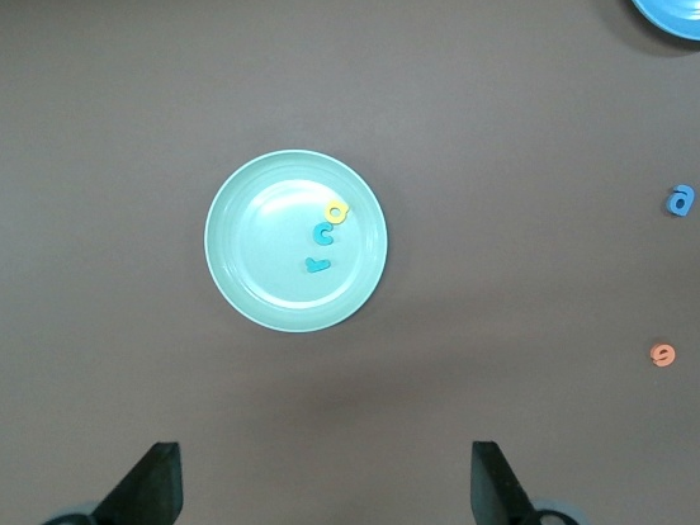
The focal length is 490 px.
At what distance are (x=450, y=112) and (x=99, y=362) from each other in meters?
0.49

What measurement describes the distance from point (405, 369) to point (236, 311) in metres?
0.21

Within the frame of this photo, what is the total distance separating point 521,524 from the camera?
107 mm

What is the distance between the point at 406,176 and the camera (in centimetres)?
55.1

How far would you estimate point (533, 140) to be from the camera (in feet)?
1.79

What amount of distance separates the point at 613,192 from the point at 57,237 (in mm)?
633

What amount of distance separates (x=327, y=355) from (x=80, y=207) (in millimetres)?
326

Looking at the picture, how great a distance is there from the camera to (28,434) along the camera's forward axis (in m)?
0.58

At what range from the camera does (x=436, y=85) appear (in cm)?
54.1

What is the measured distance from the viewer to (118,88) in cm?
54.4

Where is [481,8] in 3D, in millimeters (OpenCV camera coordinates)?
(144, -278, 533)

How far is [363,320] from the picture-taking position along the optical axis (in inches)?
22.30

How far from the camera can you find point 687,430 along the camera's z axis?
0.58m

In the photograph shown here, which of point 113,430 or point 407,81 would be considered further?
point 113,430

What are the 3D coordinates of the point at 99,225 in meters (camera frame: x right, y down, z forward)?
(-0.283, -0.042, 0.558)

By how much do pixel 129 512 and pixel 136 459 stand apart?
53.9 cm

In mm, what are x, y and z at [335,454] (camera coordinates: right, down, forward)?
(-17, 229, 582)

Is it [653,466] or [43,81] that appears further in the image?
[653,466]

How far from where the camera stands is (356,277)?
55.0cm

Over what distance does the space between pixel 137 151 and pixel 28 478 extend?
0.41 meters

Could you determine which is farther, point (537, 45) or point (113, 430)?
point (113, 430)
